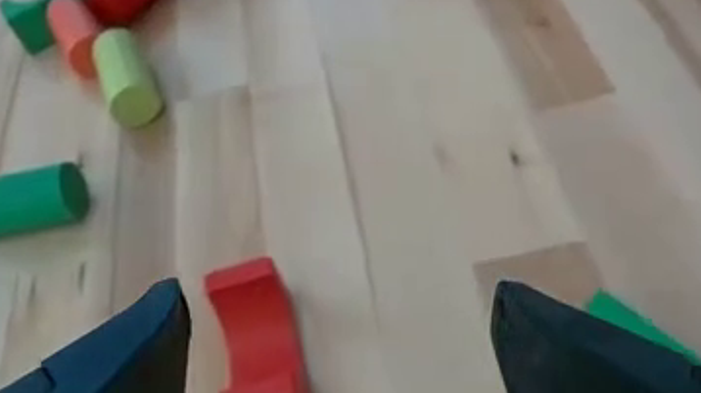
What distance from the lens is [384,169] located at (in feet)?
1.012

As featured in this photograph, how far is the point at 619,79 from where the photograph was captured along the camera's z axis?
0.318 metres

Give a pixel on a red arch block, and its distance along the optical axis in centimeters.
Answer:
[259,345], 25.1 centimeters

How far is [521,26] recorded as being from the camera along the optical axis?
0.352 metres

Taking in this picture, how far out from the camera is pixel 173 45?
395 millimetres

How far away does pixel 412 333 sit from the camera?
257 millimetres

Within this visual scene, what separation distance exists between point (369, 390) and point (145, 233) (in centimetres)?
13.8

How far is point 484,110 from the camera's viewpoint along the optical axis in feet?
1.051

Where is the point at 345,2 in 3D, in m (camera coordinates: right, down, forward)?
(-0.004, -0.118, 0.390)

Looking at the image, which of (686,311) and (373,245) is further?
(373,245)

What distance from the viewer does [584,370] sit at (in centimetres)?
8.3

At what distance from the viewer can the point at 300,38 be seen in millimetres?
377

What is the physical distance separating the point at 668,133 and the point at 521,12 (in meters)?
0.107

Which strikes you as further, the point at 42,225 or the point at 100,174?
the point at 100,174

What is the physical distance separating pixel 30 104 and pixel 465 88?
267mm

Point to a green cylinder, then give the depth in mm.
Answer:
(18, 200), 302 mm

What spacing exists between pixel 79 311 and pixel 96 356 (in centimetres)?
23.7

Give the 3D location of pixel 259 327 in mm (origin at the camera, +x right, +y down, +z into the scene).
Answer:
(-37, 53, 254)

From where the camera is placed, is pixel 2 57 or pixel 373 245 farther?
pixel 2 57
